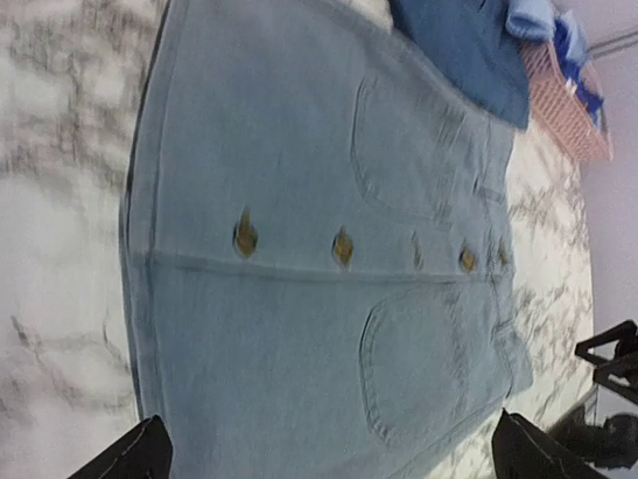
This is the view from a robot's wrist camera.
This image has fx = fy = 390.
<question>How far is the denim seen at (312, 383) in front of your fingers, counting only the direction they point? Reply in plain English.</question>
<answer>In the gripper's forward direction, the gap from the tips to the denim seen at (312, 383) measures 5.2 inches.</answer>
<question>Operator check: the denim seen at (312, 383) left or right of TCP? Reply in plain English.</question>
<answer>Compared with the jaws, the denim seen at (312, 383) is off to the left.</answer>
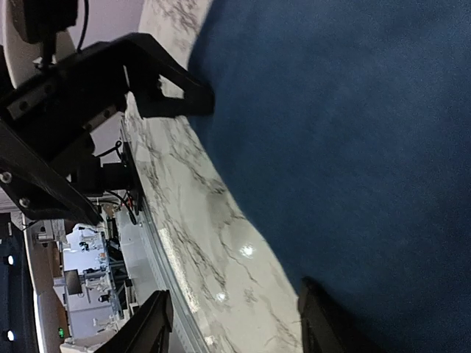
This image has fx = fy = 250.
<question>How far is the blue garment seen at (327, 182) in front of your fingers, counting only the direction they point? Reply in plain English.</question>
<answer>In the gripper's forward direction, the gap from the tips to the blue garment seen at (327, 182) measures 0.5 inches.</answer>
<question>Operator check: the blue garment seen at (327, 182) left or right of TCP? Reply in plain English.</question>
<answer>Compared with the jaws, the blue garment seen at (327, 182) is off to the right.</answer>
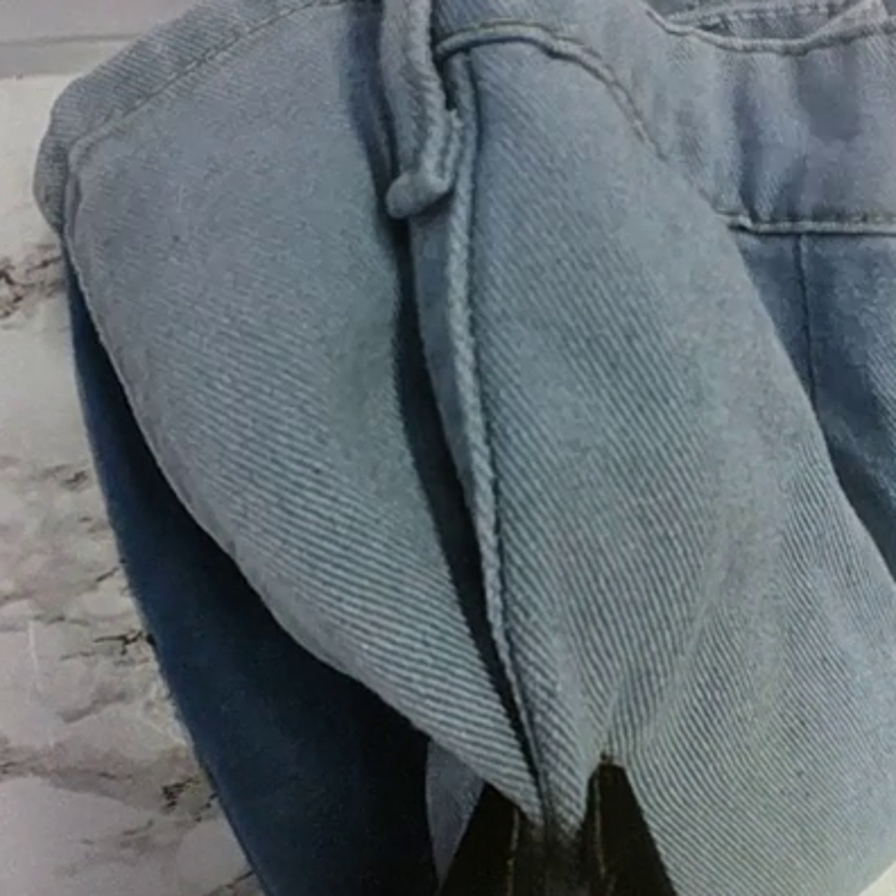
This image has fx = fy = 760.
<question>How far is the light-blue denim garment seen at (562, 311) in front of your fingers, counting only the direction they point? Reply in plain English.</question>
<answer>In the gripper's forward direction, the gap from the tips to the light-blue denim garment seen at (562, 311) measures 0.9 inches.</answer>
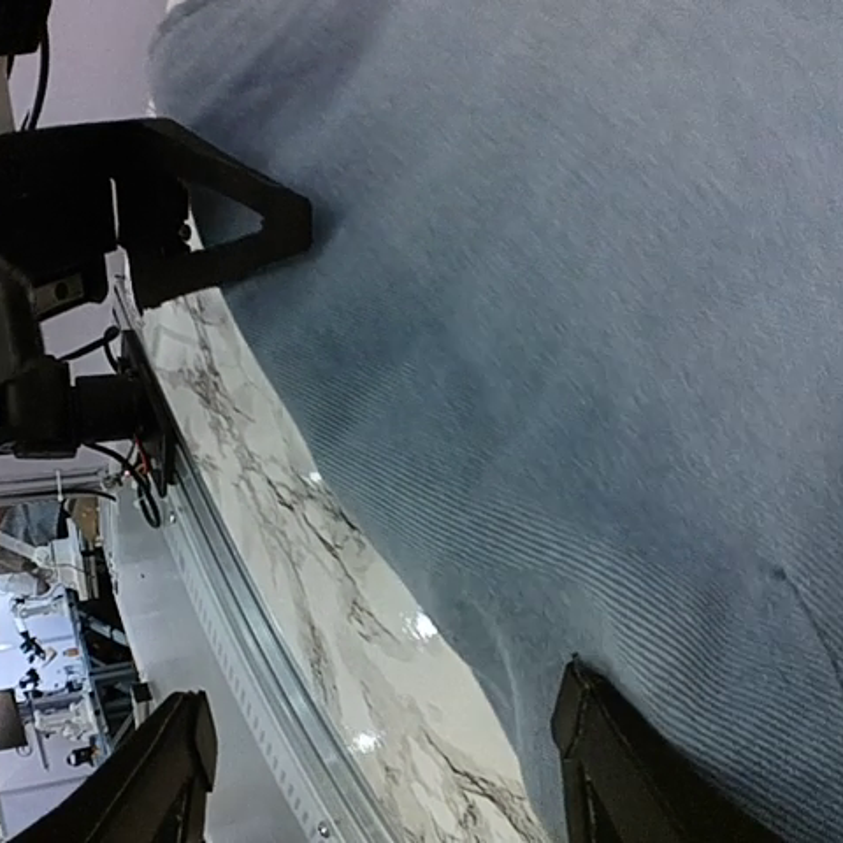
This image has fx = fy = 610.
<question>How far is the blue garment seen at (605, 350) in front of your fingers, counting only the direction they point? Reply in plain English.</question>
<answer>In the gripper's forward direction, the gap from the tips to the blue garment seen at (605, 350) measures 1.5 inches.</answer>
